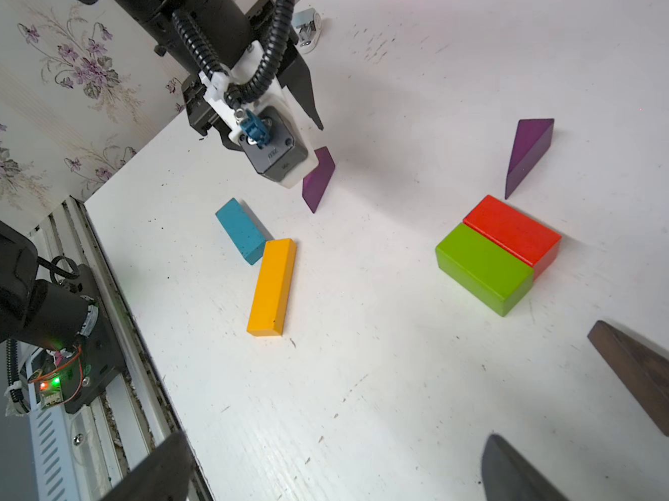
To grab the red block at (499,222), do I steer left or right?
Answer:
Right.
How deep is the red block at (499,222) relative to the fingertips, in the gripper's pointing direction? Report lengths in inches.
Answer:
Around 6.9 in.
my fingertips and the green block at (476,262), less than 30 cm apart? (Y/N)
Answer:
Y.
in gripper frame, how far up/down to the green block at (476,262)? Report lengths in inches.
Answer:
Down: 0.8 in.
